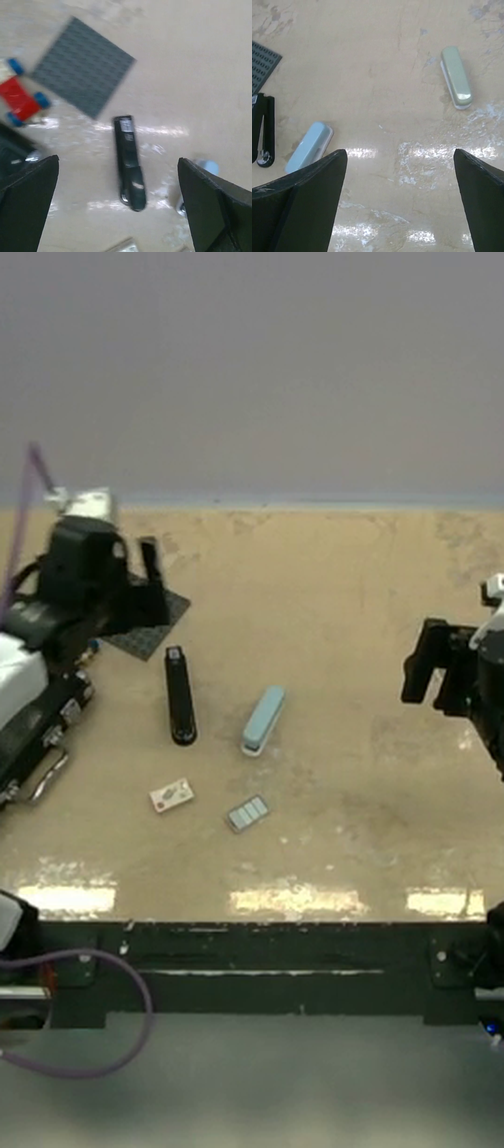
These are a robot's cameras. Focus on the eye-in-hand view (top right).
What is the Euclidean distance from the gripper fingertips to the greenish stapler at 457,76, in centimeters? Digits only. 23.3
